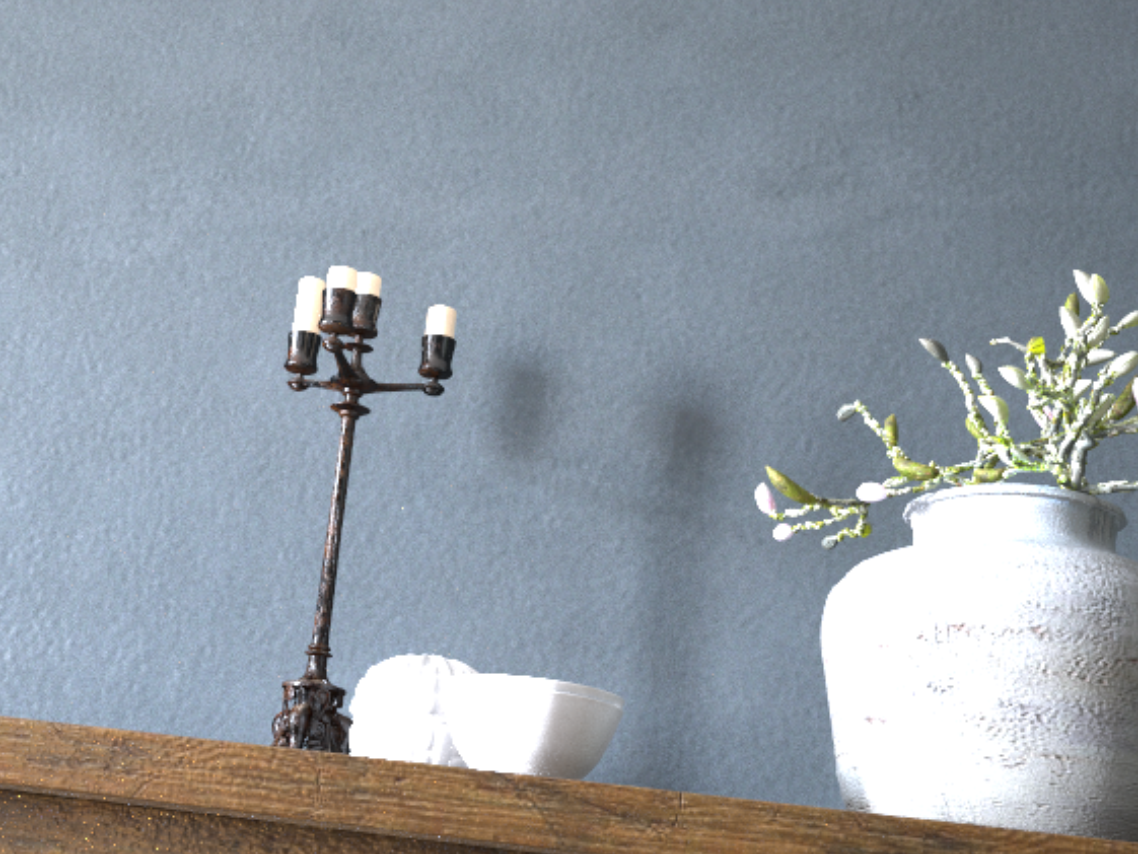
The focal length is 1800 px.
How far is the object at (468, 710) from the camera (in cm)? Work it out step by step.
Opposite edges: (351, 700), (615, 731)
Physical span ≈ 18.0 cm
Span in pixels = √((615 − 351)² + (731 − 700)²) = 266 px
Depth = focal length × physical span ÷ span in pixels = 1800 × 18.0 ÷ 266 = 121.8 cm
